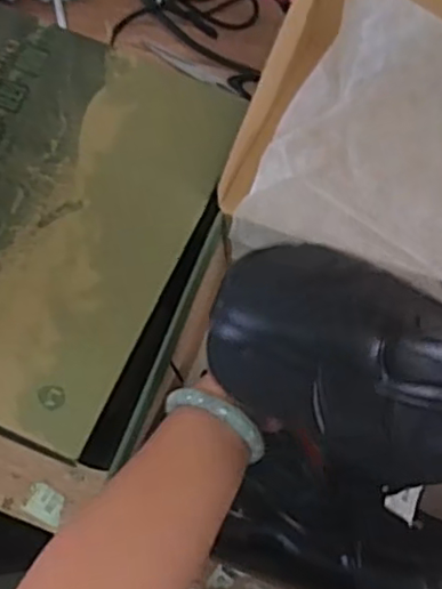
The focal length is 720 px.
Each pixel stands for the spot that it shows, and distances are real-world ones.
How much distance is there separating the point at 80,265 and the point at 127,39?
0.332 metres

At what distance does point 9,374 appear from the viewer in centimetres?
53.7

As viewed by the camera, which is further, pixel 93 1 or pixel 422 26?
pixel 93 1

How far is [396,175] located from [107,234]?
0.249m

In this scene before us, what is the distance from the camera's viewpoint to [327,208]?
577mm

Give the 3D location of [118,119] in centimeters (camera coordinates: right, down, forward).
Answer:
(-8.5, -14.5, 59.5)

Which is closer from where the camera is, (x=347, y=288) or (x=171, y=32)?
(x=347, y=288)

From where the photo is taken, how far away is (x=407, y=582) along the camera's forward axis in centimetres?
50.0

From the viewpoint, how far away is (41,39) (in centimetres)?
62.5

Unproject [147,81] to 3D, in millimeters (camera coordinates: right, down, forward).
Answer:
(-62, -181, 609)

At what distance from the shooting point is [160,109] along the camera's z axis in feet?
1.962

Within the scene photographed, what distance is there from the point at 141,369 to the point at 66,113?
228mm

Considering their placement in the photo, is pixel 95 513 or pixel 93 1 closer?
pixel 95 513

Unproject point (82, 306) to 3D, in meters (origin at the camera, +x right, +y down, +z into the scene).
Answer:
(-0.106, 0.009, 0.553)

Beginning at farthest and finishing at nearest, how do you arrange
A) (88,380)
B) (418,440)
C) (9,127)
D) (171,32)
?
1. (171,32)
2. (9,127)
3. (88,380)
4. (418,440)

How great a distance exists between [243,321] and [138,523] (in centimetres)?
13.6

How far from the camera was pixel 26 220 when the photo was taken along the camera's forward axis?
57.4 cm

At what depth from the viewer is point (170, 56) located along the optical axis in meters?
0.770

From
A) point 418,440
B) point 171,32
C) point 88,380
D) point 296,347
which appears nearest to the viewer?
point 296,347

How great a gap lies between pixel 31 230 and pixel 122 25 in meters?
0.328

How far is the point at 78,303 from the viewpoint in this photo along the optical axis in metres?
0.553

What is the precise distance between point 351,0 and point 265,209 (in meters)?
0.235

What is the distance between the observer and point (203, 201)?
57.6 cm
